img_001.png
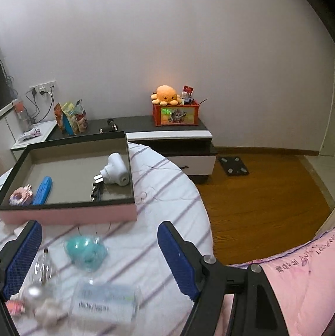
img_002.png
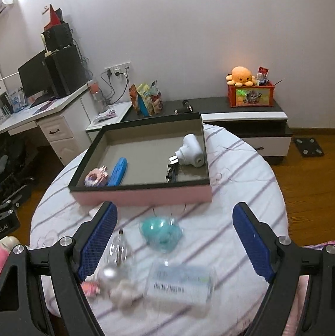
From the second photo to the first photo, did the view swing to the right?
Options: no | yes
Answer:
yes
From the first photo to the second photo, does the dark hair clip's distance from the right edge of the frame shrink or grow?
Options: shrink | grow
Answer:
shrink
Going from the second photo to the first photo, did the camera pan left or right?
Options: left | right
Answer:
right
